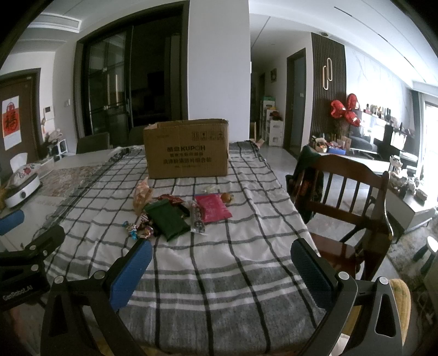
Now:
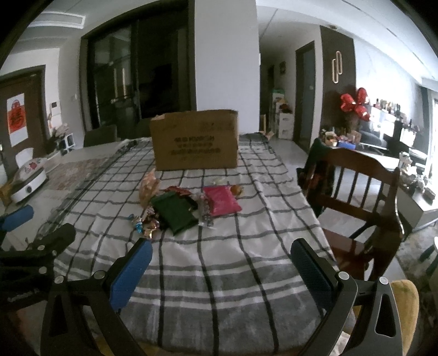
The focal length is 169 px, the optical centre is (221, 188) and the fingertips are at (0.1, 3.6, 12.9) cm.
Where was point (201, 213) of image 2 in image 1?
[193, 220]
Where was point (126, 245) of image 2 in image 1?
[122, 251]
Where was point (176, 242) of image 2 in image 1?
[170, 247]
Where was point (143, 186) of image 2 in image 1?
[137, 194]
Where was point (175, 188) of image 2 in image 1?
[167, 196]
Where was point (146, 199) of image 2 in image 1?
[140, 206]
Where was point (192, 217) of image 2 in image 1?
[184, 224]
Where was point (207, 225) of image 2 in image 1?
[199, 231]
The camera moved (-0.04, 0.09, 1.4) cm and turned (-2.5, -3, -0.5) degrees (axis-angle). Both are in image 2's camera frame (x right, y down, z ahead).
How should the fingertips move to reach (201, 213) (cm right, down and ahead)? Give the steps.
Match in image 1: (193, 220)
Lens distortion: small
Without the rotation = (193, 220) rotated by (2.5, 3, 0.5) degrees = (202, 212)
Disparity in x = 202 - 201 = 1 px, too small to triangulate
Estimated depth ≈ 27.9 cm
Right of the camera = (x - centre x) · depth / focal length = (201 - 221) · 27.9 / 169 = -3.3 cm
Down from the camera = (y - centre y) · depth / focal length = (213 - 188) · 27.9 / 169 = 4.1 cm
From the fingertips = (right, down, depth) - fingertips = (-3.3, 4.1, 27.9) - (0.1, 3.6, 12.9) = (-3.4, 0.5, 15.0) cm
Would the fingertips close on that exact spot? no
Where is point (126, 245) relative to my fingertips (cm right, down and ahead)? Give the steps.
Match in image 1: (122, 251)
Lens distortion: too large to triangulate
Estimated depth ≈ 23.1 cm
Right of the camera ≈ -15.3 cm
Down from the camera ≈ 9.1 cm
From the fingertips = (right, down, depth) - fingertips = (-15.3, 9.1, 23.1) - (0.1, 3.6, 12.9) = (-15.4, 5.5, 10.2) cm
Would the fingertips close on that exact spot? no
